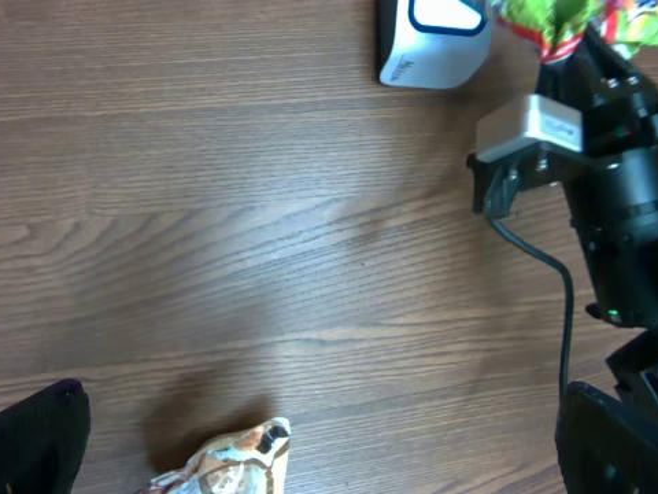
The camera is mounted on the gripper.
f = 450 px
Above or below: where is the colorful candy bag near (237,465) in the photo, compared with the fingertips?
Below
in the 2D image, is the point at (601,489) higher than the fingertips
No
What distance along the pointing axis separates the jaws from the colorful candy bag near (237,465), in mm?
About 161 millimetres
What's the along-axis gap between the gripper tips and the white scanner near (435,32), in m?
About 0.348 metres
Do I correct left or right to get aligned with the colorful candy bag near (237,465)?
Left
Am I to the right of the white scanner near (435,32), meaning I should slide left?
No
